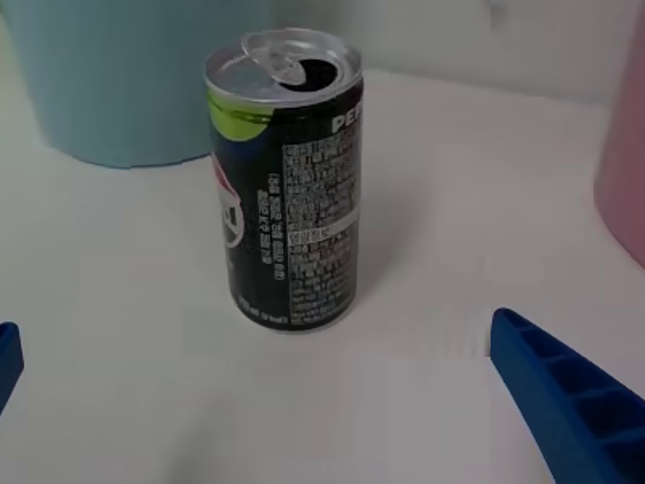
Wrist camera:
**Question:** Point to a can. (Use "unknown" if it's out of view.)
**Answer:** <287, 200>

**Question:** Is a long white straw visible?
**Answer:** no

